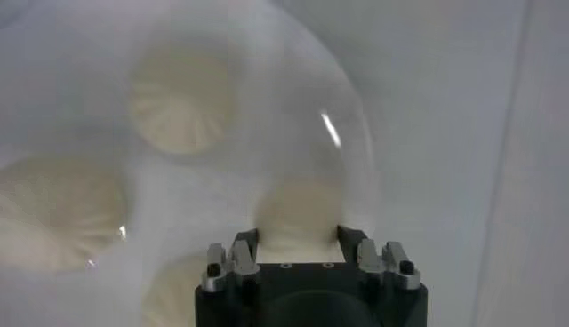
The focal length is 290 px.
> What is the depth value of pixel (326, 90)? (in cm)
25.4 centimetres
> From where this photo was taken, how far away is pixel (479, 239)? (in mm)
360 millimetres
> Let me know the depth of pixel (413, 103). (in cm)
30.8 centimetres
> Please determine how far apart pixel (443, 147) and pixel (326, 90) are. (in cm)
16.4 centimetres
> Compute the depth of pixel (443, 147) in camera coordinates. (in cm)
32.6 centimetres
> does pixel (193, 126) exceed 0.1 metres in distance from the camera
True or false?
true
